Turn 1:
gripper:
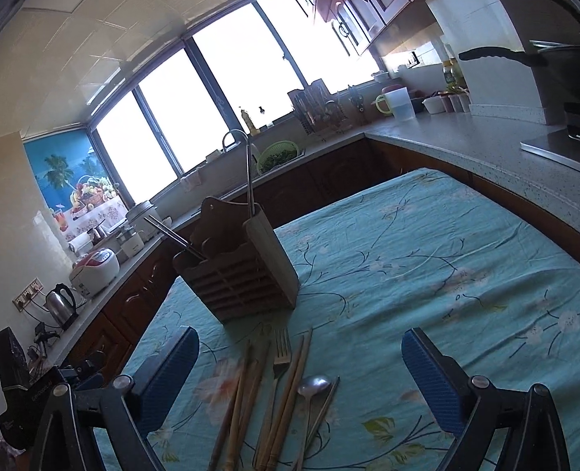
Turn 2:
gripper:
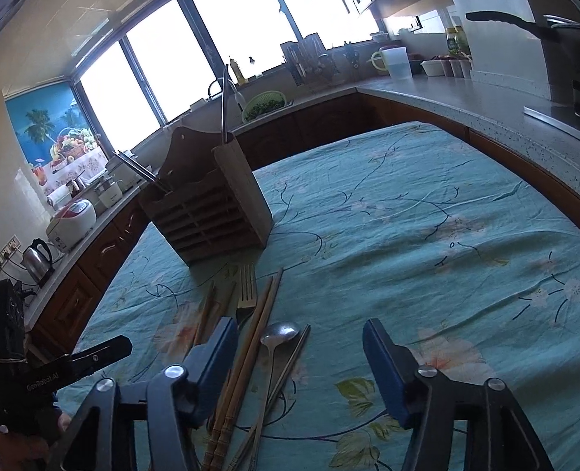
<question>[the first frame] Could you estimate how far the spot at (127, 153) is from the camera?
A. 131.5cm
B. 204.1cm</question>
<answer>B</answer>
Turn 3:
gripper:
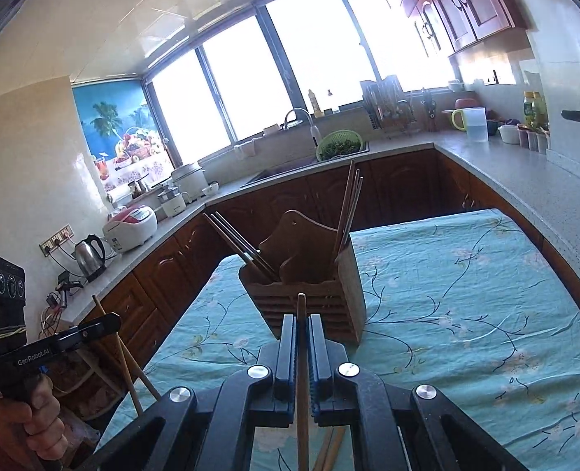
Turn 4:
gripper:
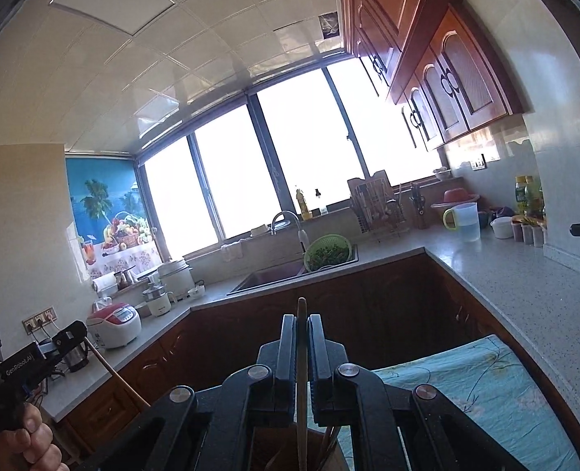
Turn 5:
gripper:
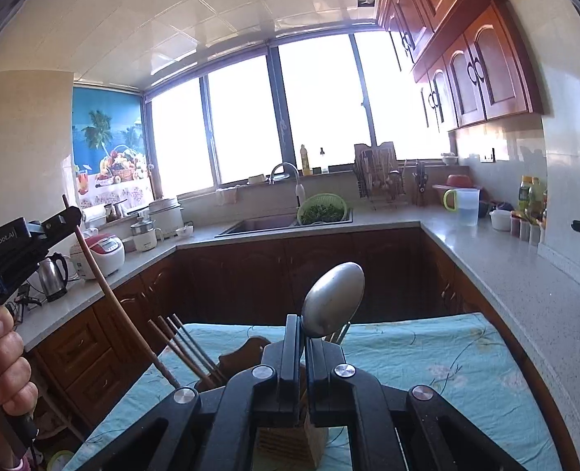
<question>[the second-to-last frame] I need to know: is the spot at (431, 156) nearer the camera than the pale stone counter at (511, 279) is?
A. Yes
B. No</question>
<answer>B</answer>
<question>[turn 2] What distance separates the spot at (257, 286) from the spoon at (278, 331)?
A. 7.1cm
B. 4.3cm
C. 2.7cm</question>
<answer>A</answer>
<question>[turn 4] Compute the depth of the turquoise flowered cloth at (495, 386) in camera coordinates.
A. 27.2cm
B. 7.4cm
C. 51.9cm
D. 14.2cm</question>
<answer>A</answer>
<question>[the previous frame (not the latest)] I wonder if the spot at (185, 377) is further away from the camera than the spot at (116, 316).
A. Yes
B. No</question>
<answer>A</answer>
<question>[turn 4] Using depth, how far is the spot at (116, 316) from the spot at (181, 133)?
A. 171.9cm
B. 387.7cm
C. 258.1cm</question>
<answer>A</answer>
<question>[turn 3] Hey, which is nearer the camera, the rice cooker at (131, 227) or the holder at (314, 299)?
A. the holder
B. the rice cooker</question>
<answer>A</answer>
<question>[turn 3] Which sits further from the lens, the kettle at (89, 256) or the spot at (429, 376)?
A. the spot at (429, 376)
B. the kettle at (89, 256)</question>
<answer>B</answer>
